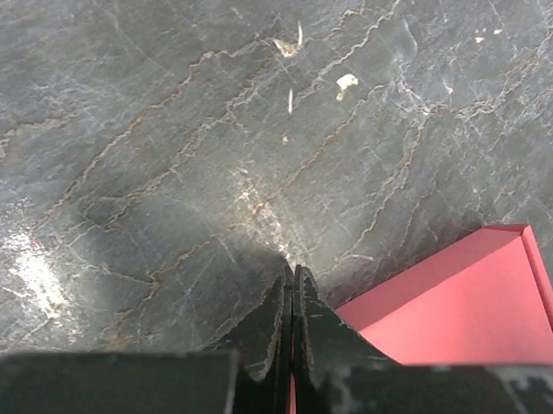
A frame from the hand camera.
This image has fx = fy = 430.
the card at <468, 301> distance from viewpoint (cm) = 16.7
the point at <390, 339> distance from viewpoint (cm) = 15.7
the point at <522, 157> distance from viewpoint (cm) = 18.8
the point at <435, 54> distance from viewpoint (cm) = 16.7
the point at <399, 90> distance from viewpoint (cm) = 16.3
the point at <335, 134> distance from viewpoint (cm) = 15.6
